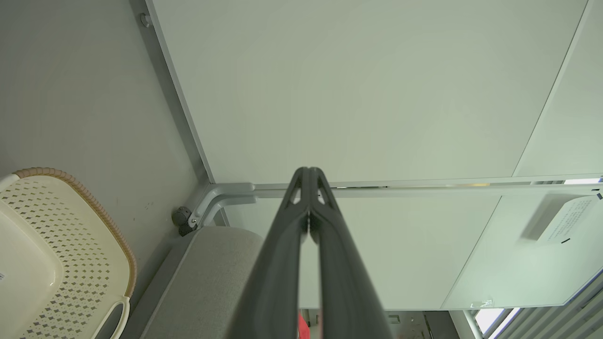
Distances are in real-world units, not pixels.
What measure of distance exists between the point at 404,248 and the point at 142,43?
51.68 inches

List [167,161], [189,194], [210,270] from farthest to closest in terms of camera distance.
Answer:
[189,194]
[167,161]
[210,270]

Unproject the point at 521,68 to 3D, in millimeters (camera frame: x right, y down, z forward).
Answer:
(619, -263, 625)

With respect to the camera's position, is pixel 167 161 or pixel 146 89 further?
pixel 167 161

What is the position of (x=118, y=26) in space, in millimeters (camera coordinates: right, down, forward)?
(-481, -353, 576)

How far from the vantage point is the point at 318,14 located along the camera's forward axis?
59.2 centimetres

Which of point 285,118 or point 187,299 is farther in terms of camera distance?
point 285,118

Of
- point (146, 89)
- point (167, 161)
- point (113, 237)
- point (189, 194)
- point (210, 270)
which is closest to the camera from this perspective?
point (113, 237)

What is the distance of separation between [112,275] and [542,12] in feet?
3.771

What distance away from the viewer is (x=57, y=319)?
0.369 meters

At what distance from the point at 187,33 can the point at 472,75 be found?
81.6 cm

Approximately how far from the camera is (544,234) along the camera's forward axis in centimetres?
100.6

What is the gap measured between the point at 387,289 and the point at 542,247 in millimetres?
796

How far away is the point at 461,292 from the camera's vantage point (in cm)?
130.3

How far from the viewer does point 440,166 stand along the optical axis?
834 mm

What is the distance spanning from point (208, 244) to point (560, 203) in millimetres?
1372

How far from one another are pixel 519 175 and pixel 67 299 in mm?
1334

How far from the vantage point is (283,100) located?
730mm

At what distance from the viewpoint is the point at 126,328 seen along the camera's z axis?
0.513 meters

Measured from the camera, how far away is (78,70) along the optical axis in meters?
0.477

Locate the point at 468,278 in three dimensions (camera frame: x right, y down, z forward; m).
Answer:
(0.909, 0.644, 1.225)

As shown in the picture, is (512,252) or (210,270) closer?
(210,270)

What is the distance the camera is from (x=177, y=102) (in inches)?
32.32
